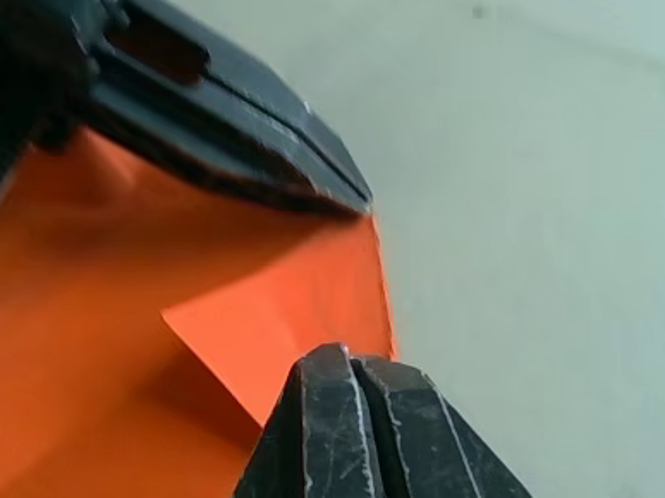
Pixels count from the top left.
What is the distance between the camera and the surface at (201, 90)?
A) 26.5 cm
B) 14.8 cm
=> B
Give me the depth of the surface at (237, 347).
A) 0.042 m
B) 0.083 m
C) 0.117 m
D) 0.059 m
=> C
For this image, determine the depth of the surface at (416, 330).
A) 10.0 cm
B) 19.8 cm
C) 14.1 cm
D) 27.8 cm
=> C
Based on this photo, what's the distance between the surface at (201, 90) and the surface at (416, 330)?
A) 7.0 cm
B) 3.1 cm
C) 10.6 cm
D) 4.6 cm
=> A
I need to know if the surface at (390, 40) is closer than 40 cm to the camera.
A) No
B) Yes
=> B
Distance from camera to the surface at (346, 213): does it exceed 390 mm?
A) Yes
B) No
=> B
